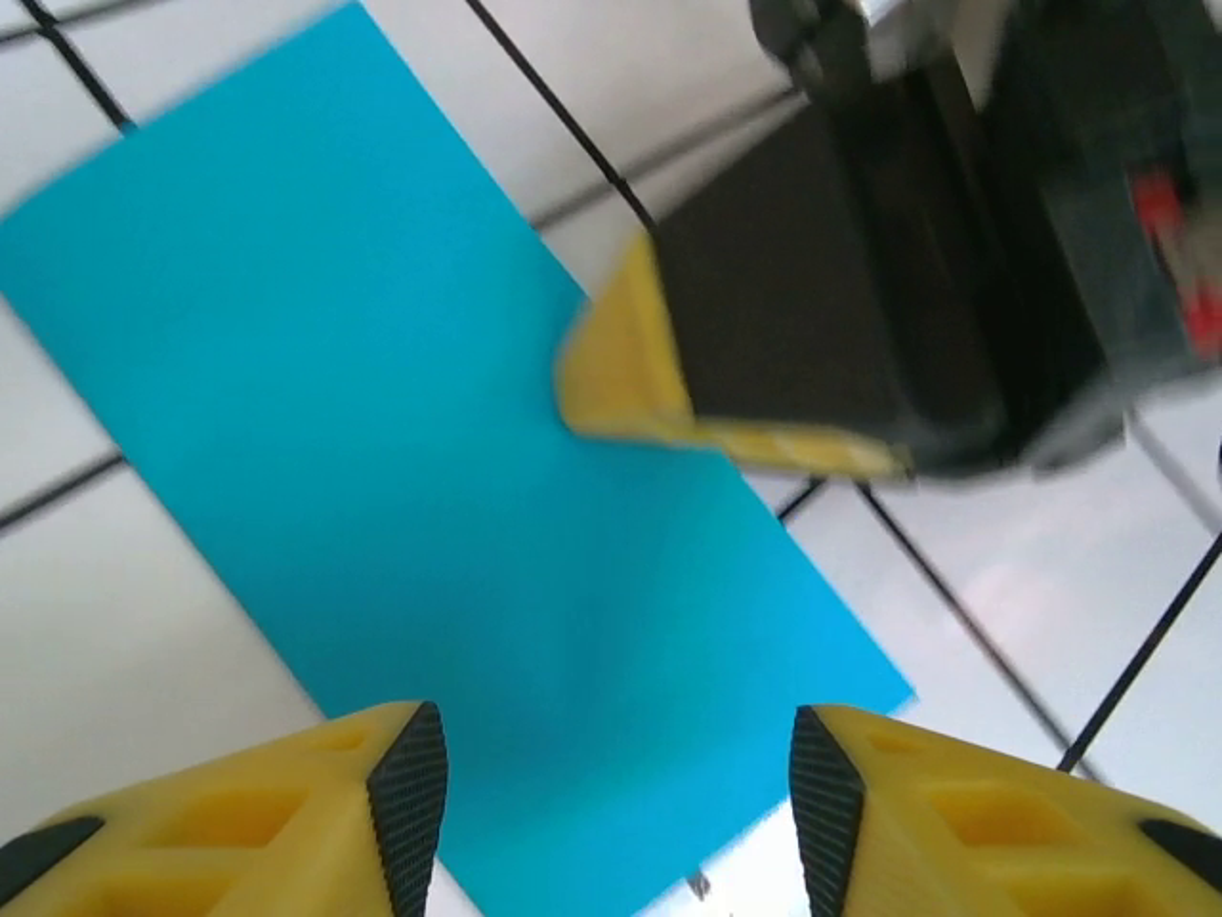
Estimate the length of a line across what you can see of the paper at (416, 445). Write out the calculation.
Physical span ≈ 19.8 cm
Endpoints: (158, 118), (730, 842)
Span in pixels = sqrt((730 - 158)^2 + (842 - 118)^2) = 923 px
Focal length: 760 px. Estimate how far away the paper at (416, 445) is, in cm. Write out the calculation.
Depth = focal length * physical span / span in pixels = 760 * 19.8 / 923 = 16.3 cm
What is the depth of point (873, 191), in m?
0.119
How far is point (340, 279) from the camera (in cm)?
16.4
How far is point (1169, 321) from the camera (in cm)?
8.2
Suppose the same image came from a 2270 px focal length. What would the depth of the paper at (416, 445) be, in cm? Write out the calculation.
Depth = focal length * physical span / span in pixels = 2270 * 19.8 / 923 = 48.7 cm
